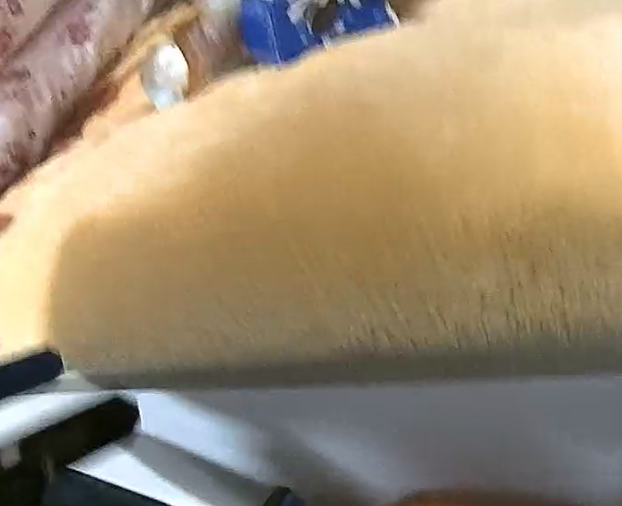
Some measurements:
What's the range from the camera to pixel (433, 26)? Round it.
0.24 m
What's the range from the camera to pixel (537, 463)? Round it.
0.28 m
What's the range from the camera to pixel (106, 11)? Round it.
0.64 m
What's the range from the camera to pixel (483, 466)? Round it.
0.30 m
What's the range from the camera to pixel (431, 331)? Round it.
0.16 m
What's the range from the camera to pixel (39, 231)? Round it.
0.31 m
